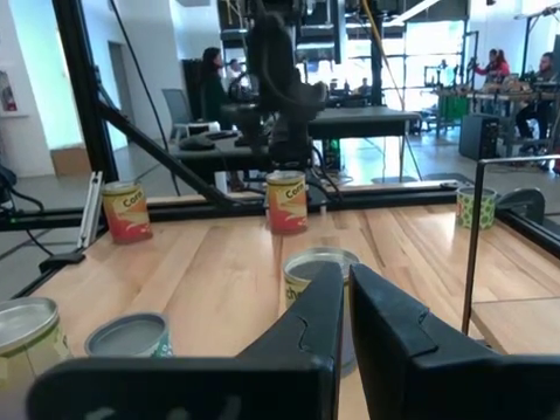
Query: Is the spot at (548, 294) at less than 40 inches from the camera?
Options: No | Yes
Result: Yes
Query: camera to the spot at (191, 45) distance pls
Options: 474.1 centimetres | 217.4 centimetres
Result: 474.1 centimetres
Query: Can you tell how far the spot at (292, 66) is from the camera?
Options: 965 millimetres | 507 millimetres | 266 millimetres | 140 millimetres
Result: 507 millimetres
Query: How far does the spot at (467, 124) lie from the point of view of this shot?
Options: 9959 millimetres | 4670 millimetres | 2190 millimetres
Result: 4670 millimetres
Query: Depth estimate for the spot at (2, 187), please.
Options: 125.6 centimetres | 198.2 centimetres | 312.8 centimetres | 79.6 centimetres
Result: 79.6 centimetres
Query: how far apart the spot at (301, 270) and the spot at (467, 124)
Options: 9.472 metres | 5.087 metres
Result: 5.087 metres
